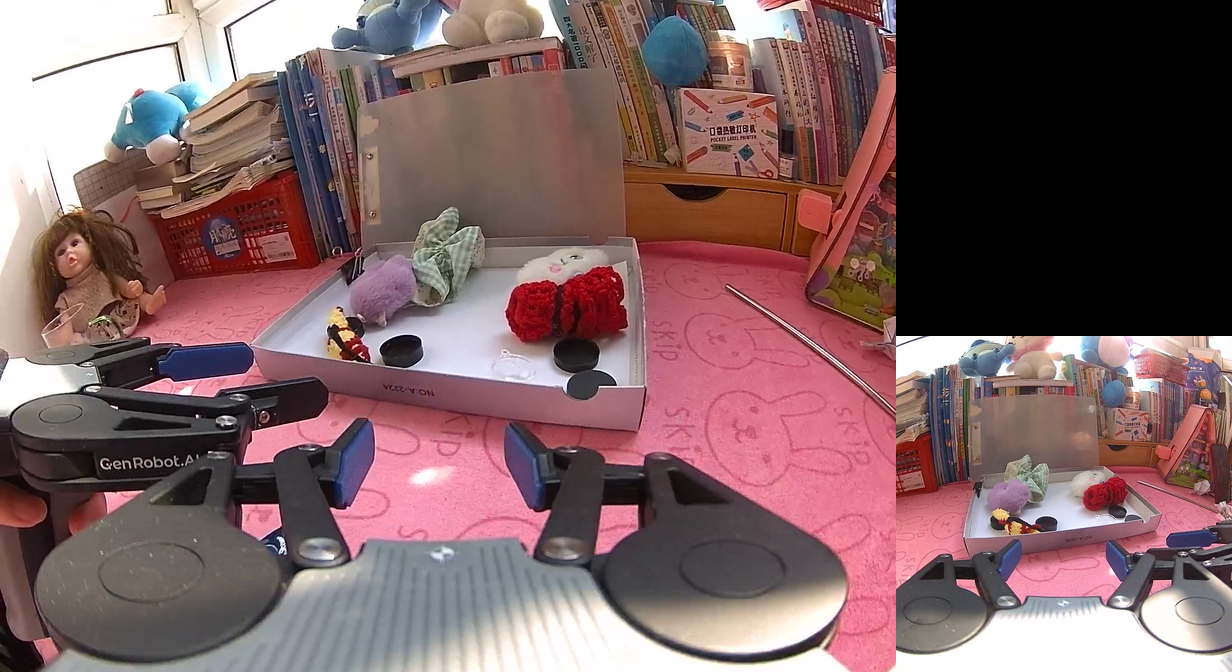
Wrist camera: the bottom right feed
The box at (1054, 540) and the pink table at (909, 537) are 24.6 centimetres apart.
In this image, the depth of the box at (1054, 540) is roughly 24.5 centimetres.
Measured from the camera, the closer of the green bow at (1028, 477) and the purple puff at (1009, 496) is the purple puff.
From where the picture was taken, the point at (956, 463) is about 40.8 centimetres away.
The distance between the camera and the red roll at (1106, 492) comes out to 33.2 centimetres.
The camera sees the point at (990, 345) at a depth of 36.2 centimetres.
